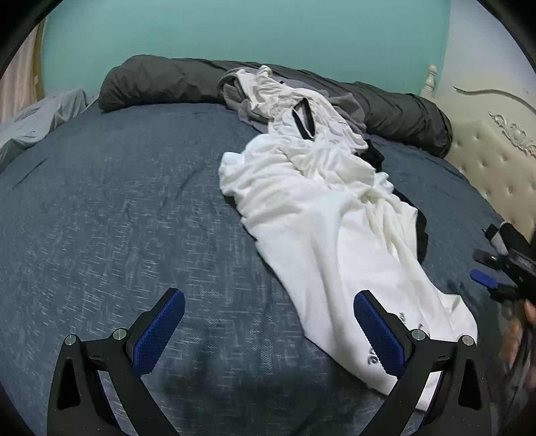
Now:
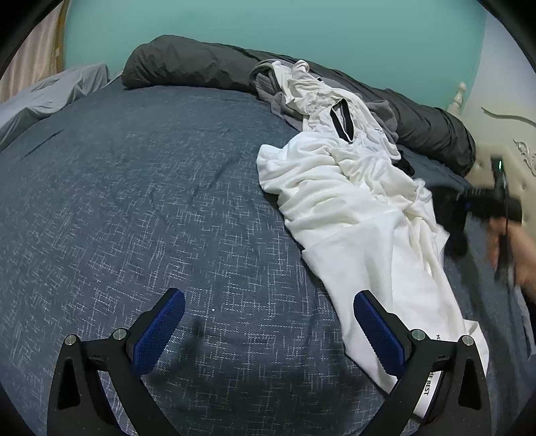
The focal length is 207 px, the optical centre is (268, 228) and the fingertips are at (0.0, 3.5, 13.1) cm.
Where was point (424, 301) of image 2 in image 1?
[383, 278]
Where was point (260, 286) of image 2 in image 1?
[218, 278]
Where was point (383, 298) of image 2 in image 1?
[331, 277]
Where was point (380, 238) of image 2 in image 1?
[323, 222]
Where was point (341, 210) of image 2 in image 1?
[286, 202]
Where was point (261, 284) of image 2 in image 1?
[219, 275]
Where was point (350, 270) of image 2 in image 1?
[297, 255]
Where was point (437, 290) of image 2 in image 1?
[401, 268]
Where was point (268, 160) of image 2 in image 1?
[228, 165]
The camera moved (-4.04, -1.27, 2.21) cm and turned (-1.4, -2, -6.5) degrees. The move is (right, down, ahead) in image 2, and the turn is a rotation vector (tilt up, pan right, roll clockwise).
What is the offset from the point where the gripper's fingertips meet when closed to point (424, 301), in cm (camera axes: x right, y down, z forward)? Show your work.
Match in image 1: (383, 278)
Lens distortion: too large to triangulate
Depth by eye ≈ 14.2 cm
Right of the camera ≈ 14.4 cm
Down from the camera ≈ 6.8 cm
Offset = (right, down, depth) − fingertips = (14.4, 6.8, 14.2) − (0.0, 3.5, 13.1) = (14.4, 3.3, 1.1) cm
Between the fingers? no
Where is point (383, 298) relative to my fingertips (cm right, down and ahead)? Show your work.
Match in image 1: (331, 277)
Lens distortion: too large to triangulate
Depth by eye ≈ 14.3 cm
Right of the camera ≈ 9.4 cm
Down from the camera ≈ 5.8 cm
Offset = (right, down, depth) − fingertips = (9.4, 5.8, 14.3) − (0.0, 3.5, 13.1) = (9.4, 2.3, 1.2) cm
Between the fingers? no
